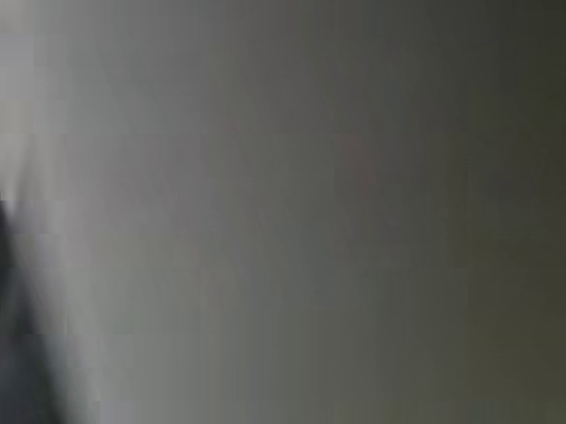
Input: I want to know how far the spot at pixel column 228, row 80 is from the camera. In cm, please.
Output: 5.2 centimetres
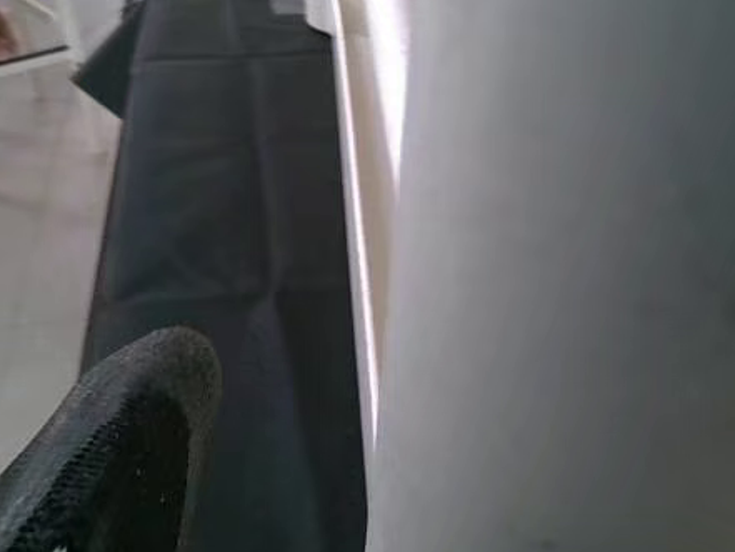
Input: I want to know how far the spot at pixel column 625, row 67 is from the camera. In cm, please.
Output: 4.0 centimetres
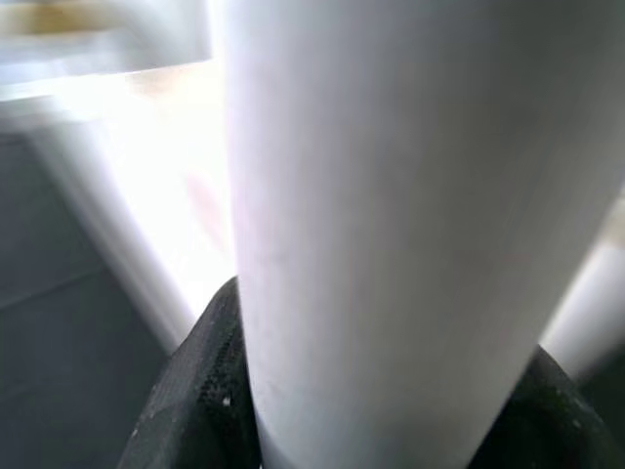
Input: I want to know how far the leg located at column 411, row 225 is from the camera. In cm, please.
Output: 4.8 centimetres
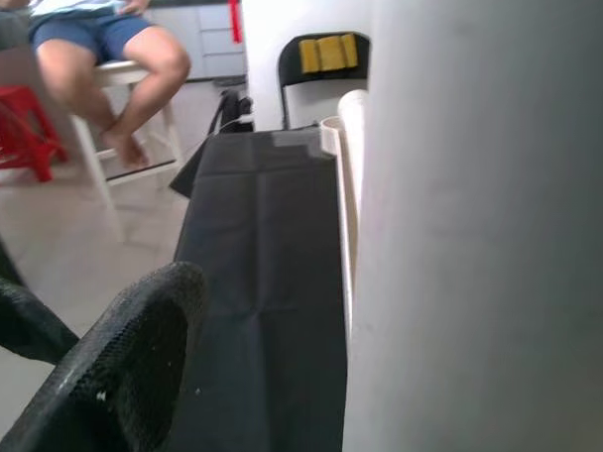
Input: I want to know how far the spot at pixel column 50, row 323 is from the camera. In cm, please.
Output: 18.5 centimetres
